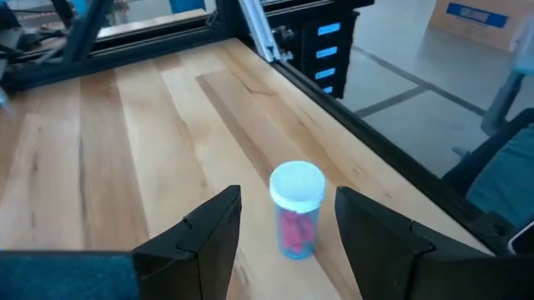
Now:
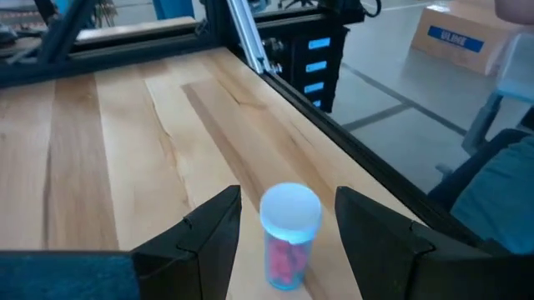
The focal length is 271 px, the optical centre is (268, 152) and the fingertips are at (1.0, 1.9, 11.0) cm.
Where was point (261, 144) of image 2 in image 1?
[272, 129]
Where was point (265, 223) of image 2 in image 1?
[275, 197]
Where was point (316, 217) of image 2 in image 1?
[321, 189]
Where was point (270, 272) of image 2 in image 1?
[282, 242]
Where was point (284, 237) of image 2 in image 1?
[292, 208]
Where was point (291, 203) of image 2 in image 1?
[298, 178]
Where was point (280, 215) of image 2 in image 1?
[288, 189]
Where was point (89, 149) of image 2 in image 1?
[115, 139]
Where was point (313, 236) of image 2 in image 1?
[319, 205]
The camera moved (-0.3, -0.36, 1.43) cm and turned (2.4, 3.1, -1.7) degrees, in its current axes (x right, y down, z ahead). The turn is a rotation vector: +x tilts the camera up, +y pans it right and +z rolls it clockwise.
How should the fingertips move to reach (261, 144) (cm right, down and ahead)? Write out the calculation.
In image 1: (272, 129)
Lens distortion: small
With the camera's turn undone = (272, 129) rotated by (-2.4, -3.1, 1.7) degrees = (258, 140)
Parallax in y = 140 - 144 = -4 px, too small to triangulate
Depth by eye ~ 24.2 cm
Right of the camera = (x - centre x) * depth / focal length = (261 - 268) * 24.2 / 271 = -0.6 cm
Down from the camera = (y - centre y) * depth / focal length = (144 - 152) * 24.2 / 271 = -0.7 cm
Offset = (right, down, depth) - fingertips = (-0.6, -0.7, 24.2) - (1.0, 1.9, 11.0) = (-1.6, -2.6, 13.2) cm
Between the fingers? no
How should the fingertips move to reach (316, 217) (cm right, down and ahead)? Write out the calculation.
In image 1: (321, 189)
Lens distortion: small
With the camera's turn undone = (321, 189) rotated by (-2.4, -3.1, 1.7) degrees = (305, 202)
Parallax in y = 202 - 217 = -15 px
Pixels from centre = 202 - 152 = 50 px
Depth = (focal length * move down - pixels from centre * move ahead) / parallax = (271 * (-0.36) - 50 * 1.43) / (-15) = (-97.56 - 71.5) / (-15) = -169.06 / (-15) = 11.3 cm
Right of the camera = (x - centre x) * depth / focal length = (316 - 268) * 11.3 / 271 = 2.0 cm
Down from the camera = (y - centre y) * depth / focal length = (217 - 152) * 11.3 / 271 = 2.7 cm
Offset = (right, down, depth) - fingertips = (2.0, 2.7, 11.3) - (1.0, 1.9, 11.0) = (1.0, 0.8, 0.3) cm
Between the fingers? yes
